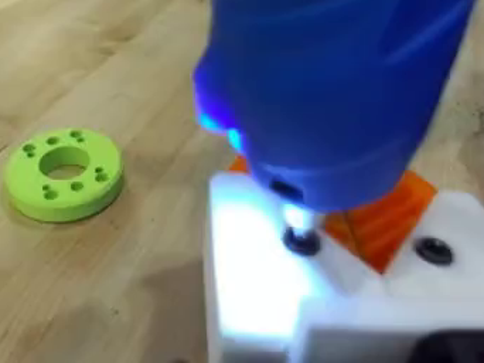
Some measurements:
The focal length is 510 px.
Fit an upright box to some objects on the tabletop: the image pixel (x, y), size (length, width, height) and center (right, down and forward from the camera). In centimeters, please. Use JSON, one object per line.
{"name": "green ring", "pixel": [31, 192], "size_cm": [8.4, 8.1, 2.2], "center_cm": [-13.4, -0.2, 38.5]}

